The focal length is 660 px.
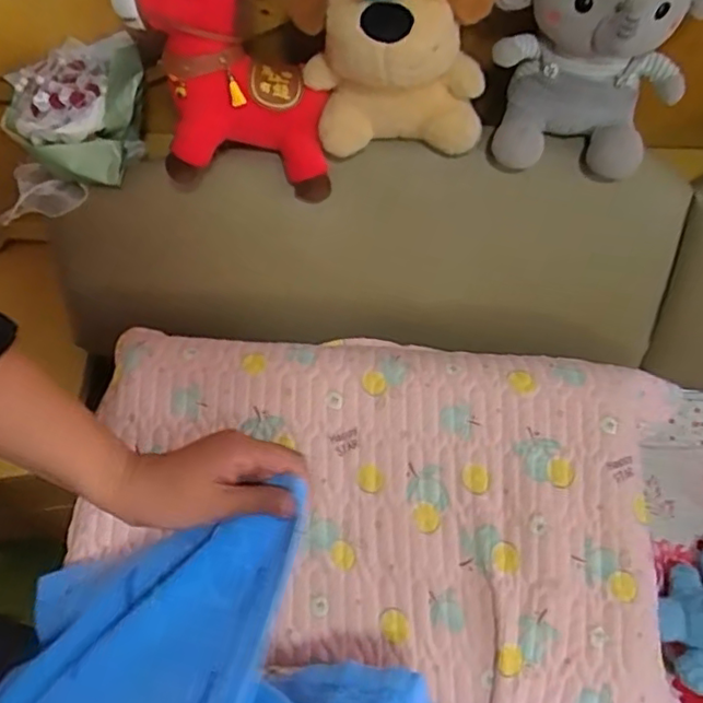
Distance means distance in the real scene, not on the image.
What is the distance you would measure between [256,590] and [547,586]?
33.1cm

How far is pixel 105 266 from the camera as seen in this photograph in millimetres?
845

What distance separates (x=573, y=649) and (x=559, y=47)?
1.902 ft

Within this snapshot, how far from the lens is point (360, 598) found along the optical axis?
658 millimetres

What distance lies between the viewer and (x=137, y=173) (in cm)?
79.1

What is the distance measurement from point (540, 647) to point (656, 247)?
451mm

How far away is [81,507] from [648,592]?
57.6cm

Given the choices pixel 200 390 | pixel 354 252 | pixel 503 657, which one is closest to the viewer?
pixel 503 657

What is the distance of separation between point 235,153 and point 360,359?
0.287 m

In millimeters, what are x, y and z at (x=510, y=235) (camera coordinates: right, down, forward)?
(183, -134, 756)

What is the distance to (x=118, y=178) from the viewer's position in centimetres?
75.0

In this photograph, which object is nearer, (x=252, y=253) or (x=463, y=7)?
(x=463, y=7)

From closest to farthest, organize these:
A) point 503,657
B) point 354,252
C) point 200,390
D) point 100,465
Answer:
point 100,465
point 503,657
point 200,390
point 354,252

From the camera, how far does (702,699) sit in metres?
0.740

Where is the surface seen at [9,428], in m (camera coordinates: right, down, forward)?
(-0.215, 0.048, 0.413)

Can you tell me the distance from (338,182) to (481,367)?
0.874ft

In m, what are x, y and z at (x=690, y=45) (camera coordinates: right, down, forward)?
(0.382, -0.345, 0.730)

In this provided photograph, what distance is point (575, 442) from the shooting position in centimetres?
70.0

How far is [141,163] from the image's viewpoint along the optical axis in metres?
0.789

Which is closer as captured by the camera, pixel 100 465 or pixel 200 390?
pixel 100 465

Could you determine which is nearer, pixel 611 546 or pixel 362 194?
pixel 611 546

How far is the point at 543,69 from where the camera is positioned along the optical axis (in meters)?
0.655

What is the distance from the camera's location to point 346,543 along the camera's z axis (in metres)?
0.675
